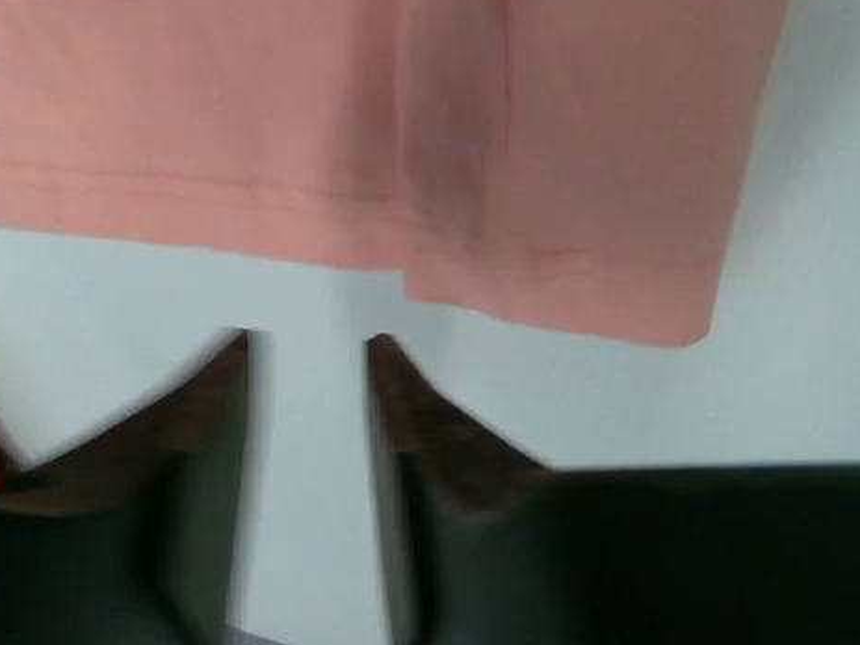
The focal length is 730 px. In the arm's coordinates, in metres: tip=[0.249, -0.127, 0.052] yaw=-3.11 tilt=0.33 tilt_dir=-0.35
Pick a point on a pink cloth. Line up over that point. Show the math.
Pink cloth: pixel (450, 39)
Spot straight below the gripper: (362, 210)
Gap right in the picture ≈ 0.017 m
Gap up in the picture ≈ 0.048 m
Picture right, in the arm's axes = (cos(yaw), sin(yaw)) = (cos(-3.11), sin(-3.11)) = (-1.000, -0.032)
Picture up, in the arm's axes = (-sin(yaw), cos(yaw)) = (0.032, -1.000)
Move = gap right * picture right + gap up * picture up = 0.017 * (-1.000, -0.032) + 0.048 * (0.032, -1.000) = (-0.015, -0.049) m
Target = tip + move = (0.249, -0.127) + (-0.015, -0.049) = (0.234, -0.176) m
Distance to move = sqrt((-0.015)^2 + (-0.049)^2) = 0.051 m
Lined up already (within 0.02 m)? 0.051 >= 0.02, so no
